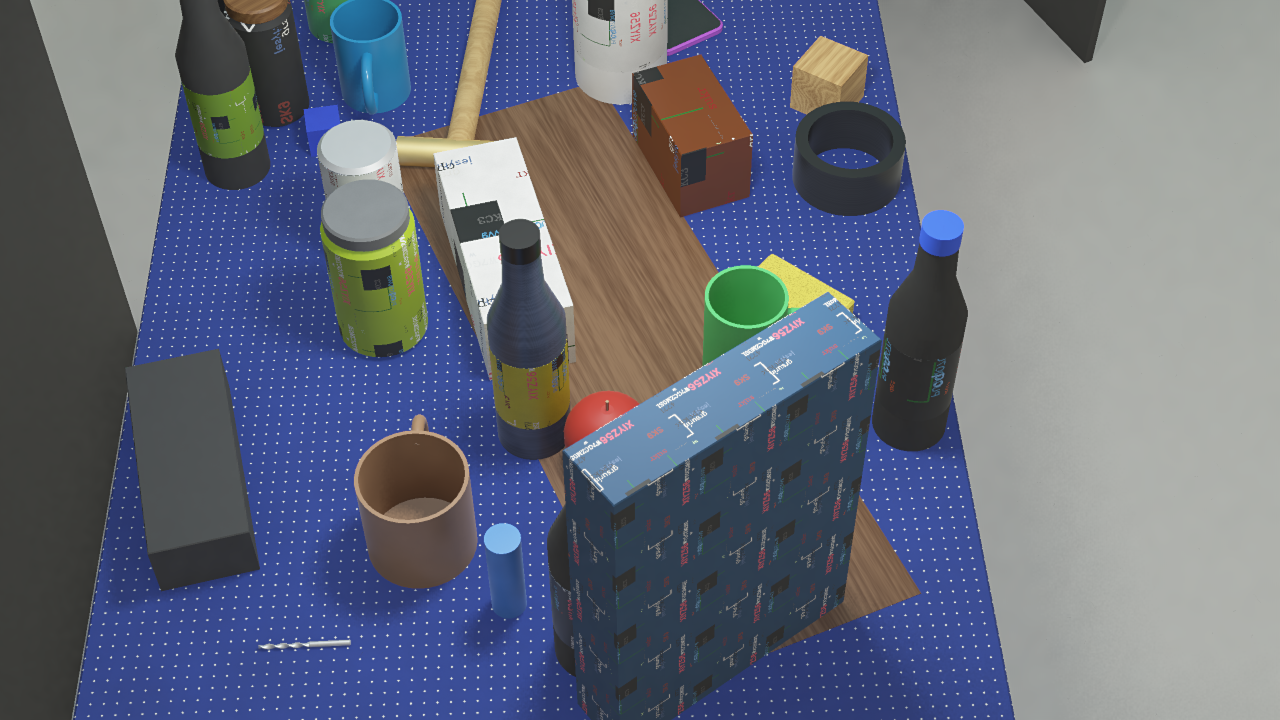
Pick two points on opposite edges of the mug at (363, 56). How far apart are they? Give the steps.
Physical size ≈ 6.4 cm
Edges: (336, 60), (405, 51)
Apparent size = √((405 - 336)² + (60 - 51)²) = 70 px
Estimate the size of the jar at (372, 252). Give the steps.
Physical size ≈ 15.3 cm
Edges: (358, 180), (392, 355)
Apparent size = √((392 - 358)² + (355 - 180)²) = 178 px
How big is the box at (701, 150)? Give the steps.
Physical size ≈ 13.9 cm
Edges: (653, 67), (731, 201)
Apparent size = √((731 - 653)² + (201 - 67)²) = 155 px
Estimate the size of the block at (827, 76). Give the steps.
Physical size ≈ 6.7 cm
Edges: (793, 73), (864, 81)
Apparent size = √((864 - 793)² + (81 - 73)²) = 71 px
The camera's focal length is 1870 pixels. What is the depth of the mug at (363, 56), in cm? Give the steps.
Depth = focal length · physical size / apparent size = 1870 · 6.4 / 70 = 171.0 cm
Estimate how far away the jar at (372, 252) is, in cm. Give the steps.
Depth = focal length · physical size / apparent size = 1870 · 15.3 / 178 = 160.7 cm
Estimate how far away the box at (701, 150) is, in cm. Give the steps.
Depth = focal length · physical size / apparent size = 1870 · 13.9 / 155 = 167.7 cm
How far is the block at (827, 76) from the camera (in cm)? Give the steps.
Depth = focal length · physical size / apparent size = 1870 · 6.7 / 71 = 176.5 cm
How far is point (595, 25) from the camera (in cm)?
169.7
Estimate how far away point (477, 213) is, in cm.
157.1
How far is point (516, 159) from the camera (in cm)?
161.3
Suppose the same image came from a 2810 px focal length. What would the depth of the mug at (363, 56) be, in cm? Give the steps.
Depth = focal length · physical size / apparent size = 2810 · 6.4 / 70 = 256.9 cm
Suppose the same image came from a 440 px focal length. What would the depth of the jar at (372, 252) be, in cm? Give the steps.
Depth = focal length · physical size / apparent size = 440 · 15.3 / 178 = 37.8 cm
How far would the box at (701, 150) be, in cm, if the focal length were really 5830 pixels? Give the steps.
Depth = focal length · physical size / apparent size = 5830 · 13.9 / 155 = 522.8 cm
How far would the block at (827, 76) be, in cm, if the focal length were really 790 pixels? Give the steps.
Depth = focal length · physical size / apparent size = 790 · 6.7 / 71 = 74.5 cm
